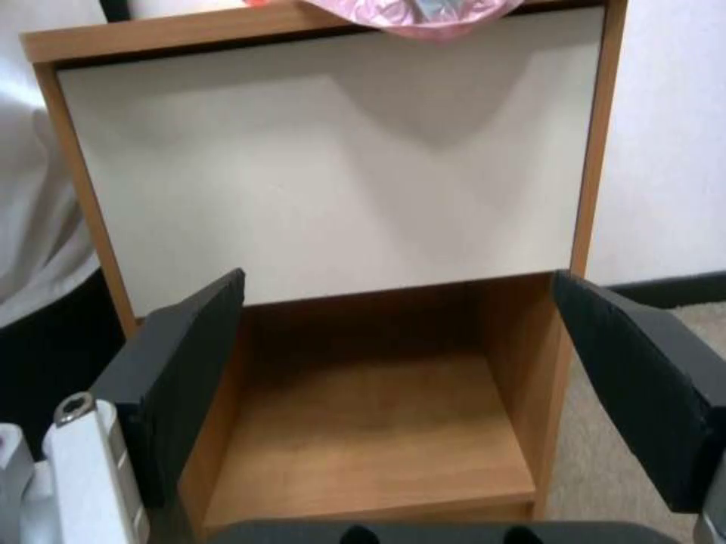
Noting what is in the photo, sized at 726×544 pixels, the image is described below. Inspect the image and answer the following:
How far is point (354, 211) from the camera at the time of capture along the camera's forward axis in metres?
0.278

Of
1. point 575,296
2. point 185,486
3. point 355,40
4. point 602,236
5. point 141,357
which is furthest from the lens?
point 602,236

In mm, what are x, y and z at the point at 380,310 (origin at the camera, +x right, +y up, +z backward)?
(28, -51, -661)

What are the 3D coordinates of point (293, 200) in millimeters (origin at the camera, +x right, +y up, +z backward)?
(-52, 39, -274)

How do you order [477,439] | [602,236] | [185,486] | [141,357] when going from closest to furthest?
1. [141,357]
2. [185,486]
3. [477,439]
4. [602,236]

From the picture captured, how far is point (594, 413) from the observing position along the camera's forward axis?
1.835 ft

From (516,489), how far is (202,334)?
41.2cm

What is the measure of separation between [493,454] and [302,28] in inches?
15.85

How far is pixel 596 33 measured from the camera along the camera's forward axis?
23.5cm

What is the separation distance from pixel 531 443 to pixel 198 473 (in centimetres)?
37.0

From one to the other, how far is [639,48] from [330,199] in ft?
1.813

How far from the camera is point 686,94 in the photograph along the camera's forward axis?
0.567m

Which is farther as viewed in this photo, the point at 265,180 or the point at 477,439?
the point at 477,439

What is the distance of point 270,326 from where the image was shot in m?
0.655

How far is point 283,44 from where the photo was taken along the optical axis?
9.17 inches

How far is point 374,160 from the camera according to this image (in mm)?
264

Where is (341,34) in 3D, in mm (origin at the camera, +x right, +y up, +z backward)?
(-14, 112, -232)

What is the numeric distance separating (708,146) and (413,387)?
0.565 meters

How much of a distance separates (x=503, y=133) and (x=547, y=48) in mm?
46

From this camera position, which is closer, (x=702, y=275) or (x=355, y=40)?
(x=355, y=40)

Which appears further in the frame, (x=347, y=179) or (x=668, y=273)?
(x=668, y=273)

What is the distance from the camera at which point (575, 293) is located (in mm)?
112

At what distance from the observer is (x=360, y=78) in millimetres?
243
